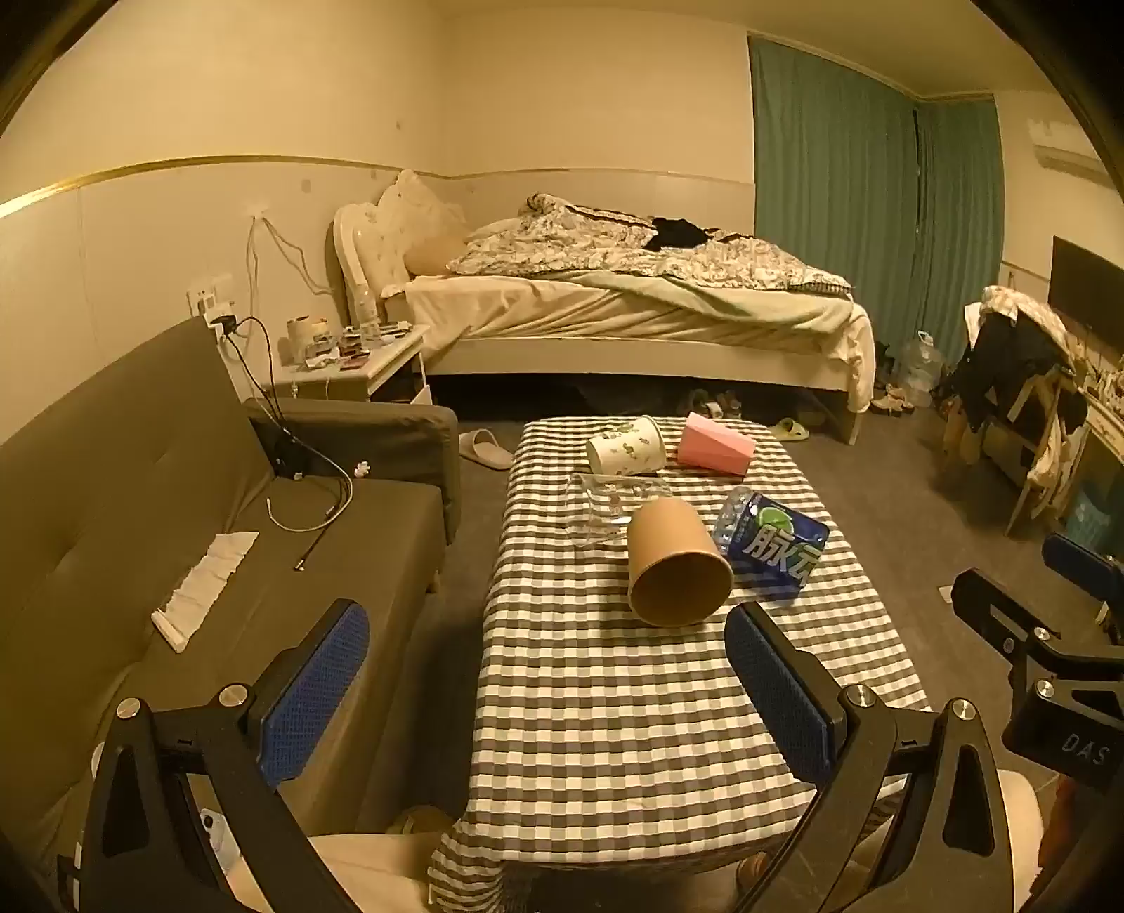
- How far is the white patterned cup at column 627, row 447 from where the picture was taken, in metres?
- 0.498 metres
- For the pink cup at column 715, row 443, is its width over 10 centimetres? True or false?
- False
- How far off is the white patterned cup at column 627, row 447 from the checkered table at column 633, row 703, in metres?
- 0.294 metres
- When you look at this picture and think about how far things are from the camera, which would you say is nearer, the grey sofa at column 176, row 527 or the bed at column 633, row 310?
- The grey sofa
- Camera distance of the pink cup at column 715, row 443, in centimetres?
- 51.4 centimetres
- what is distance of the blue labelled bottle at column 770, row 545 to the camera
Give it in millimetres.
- 359 millimetres
